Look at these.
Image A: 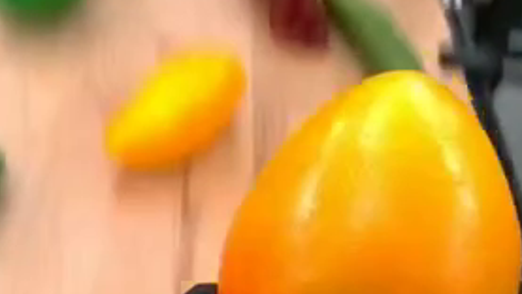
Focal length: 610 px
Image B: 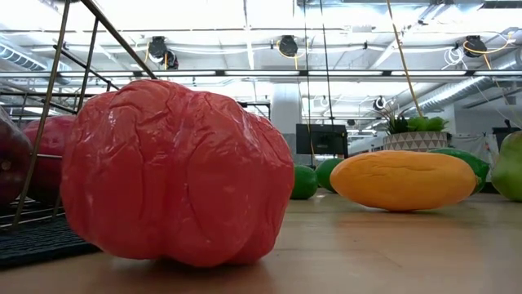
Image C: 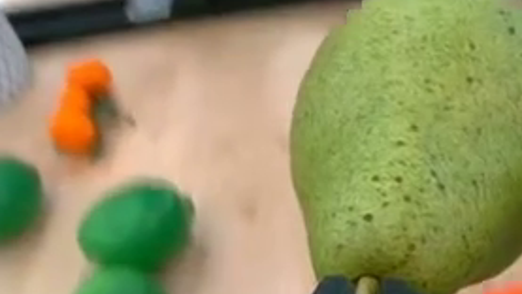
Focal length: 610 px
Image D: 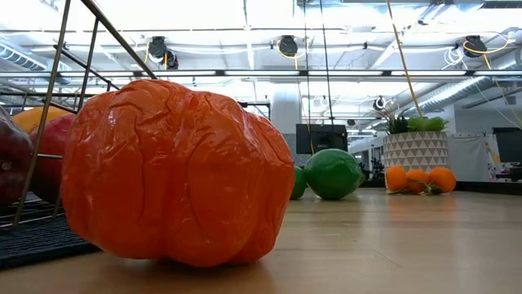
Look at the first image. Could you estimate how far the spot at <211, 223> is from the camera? The spot at <211, 223> is at a depth of 40.0 centimeters.
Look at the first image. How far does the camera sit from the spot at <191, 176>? The image puts the spot at <191, 176> at a depth of 42.3 centimeters.
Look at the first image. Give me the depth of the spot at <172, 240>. Seen from the camera, the spot at <172, 240> lies at a depth of 38.8 centimeters.
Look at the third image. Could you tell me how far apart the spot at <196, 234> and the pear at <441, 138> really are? The distance from the spot at <196, 234> to the pear at <441, 138> is 39.7 centimeters.
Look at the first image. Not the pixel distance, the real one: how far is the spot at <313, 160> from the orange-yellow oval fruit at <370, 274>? The orange-yellow oval fruit at <370, 274> lies at a distance from the spot at <313, 160> of about 1.9 centimeters.
